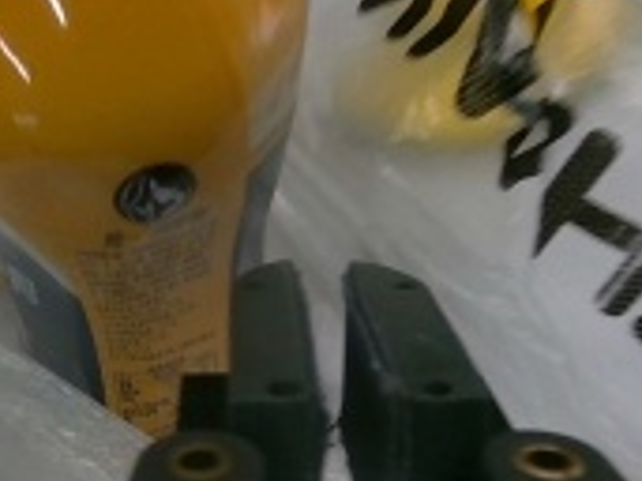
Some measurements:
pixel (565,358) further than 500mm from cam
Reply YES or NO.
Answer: NO
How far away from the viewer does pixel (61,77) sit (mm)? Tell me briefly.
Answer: 94mm, roughly.
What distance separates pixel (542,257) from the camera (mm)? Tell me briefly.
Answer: About 248mm.
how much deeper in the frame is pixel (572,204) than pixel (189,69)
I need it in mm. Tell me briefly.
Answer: Around 161mm deeper.
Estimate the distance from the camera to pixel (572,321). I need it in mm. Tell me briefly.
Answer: Approximately 236mm.
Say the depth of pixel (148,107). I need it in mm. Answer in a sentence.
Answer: I'd estimate 97mm.
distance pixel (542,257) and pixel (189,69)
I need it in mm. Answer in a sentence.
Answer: They're about 172mm apart.
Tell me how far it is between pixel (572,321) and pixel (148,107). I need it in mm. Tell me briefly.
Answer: Close to 170mm.
